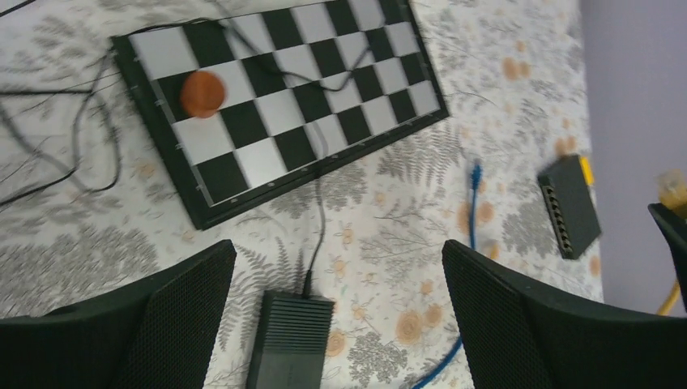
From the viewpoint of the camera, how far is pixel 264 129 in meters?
0.31

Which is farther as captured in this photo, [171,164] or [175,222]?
[175,222]

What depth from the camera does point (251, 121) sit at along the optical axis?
0.30 meters

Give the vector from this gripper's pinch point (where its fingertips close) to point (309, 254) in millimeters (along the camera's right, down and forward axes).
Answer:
(-35, 40, 213)

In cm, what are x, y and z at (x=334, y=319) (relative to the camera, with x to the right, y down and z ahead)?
(-1.1, 13.0, 37.3)

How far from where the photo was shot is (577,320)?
6.4cm

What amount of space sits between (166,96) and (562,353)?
0.29 m

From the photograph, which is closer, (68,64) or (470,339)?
(470,339)

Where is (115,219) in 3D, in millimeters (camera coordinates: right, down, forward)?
(-185, 17, 278)

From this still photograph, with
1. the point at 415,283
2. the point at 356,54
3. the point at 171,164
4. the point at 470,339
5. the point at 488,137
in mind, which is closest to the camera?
the point at 470,339

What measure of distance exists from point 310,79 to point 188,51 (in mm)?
108

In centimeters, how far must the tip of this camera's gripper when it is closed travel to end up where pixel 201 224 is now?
16.9

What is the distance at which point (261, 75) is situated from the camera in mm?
308

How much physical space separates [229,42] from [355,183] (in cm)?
18.9

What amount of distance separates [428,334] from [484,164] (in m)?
0.26

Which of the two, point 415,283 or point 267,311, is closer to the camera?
point 267,311

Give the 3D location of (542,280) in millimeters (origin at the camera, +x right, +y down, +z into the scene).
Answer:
(326, 137, 571)

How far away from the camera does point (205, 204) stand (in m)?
0.28

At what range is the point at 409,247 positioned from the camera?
1.416ft

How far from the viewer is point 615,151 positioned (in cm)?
70.0

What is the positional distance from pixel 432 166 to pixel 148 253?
13.31 inches

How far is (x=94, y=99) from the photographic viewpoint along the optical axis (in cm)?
27.6

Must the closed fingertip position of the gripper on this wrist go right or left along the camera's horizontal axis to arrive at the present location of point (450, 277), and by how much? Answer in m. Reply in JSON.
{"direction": "right", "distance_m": 0.044}

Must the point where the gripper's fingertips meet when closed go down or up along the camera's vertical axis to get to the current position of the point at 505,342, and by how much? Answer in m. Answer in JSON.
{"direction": "down", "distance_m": 0.019}

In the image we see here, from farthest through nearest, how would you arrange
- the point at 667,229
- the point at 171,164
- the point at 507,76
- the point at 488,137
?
the point at 507,76 → the point at 488,137 → the point at 171,164 → the point at 667,229

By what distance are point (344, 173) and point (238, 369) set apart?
0.22m

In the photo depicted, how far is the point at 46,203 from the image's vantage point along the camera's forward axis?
25.7cm
